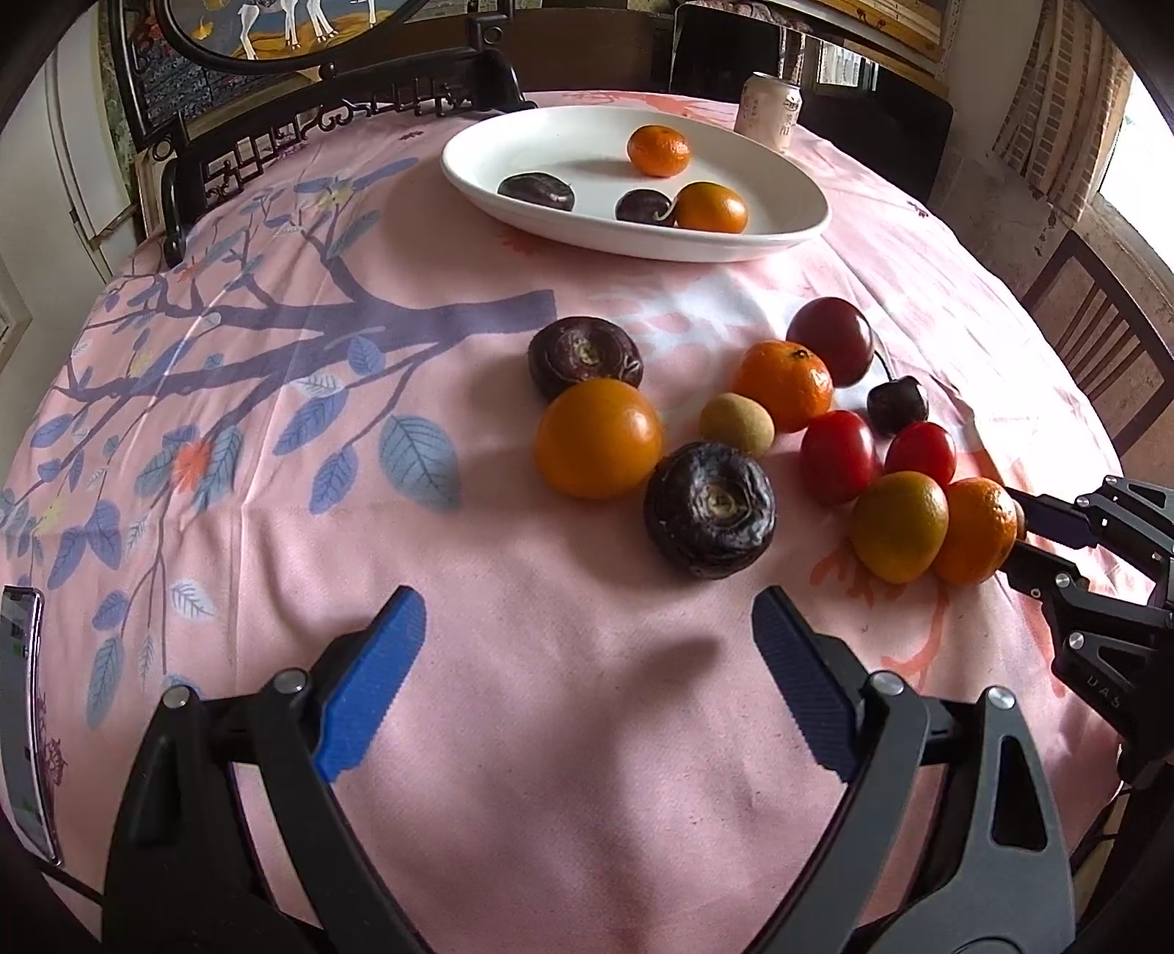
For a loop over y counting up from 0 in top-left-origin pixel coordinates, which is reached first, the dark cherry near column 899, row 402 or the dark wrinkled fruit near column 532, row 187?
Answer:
the dark wrinkled fruit
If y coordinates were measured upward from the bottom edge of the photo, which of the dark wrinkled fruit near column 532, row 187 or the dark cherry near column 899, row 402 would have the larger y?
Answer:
the dark wrinkled fruit
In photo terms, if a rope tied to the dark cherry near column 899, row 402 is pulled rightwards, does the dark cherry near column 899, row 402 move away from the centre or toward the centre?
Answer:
away from the centre
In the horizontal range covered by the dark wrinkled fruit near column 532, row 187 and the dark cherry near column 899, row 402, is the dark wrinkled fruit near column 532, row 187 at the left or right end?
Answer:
left
